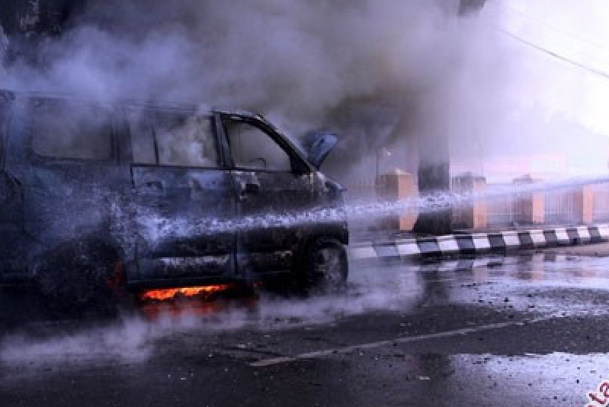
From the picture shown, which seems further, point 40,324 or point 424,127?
point 424,127

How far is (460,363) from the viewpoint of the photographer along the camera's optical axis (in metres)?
4.54

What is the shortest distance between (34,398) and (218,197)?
8.26ft

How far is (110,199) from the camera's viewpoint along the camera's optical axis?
5582 millimetres

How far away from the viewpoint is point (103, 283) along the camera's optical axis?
5.60 metres

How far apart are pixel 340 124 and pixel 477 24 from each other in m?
2.51

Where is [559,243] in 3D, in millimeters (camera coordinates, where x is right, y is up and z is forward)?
(4382, -682, 13869)

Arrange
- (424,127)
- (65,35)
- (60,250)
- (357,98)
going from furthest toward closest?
(424,127)
(357,98)
(65,35)
(60,250)

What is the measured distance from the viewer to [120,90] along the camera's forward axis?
22.6 ft

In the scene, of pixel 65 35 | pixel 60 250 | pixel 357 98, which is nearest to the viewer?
pixel 60 250

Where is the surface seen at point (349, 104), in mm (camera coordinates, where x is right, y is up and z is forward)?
(541, 1184, 9752)

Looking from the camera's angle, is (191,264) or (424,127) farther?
(424,127)

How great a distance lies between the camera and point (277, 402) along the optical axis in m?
3.78

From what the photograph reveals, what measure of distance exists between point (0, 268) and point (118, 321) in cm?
101

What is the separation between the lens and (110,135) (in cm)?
574

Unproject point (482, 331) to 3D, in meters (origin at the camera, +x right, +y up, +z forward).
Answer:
(1.21, -0.87, 5.47)

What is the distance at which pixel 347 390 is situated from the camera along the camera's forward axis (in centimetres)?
397

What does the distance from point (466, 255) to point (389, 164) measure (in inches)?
312

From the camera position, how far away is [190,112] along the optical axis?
6.19 meters

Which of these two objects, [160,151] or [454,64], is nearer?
[160,151]

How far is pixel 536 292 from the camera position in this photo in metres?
7.51

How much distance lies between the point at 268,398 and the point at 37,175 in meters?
2.42

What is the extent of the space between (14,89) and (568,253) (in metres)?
9.03
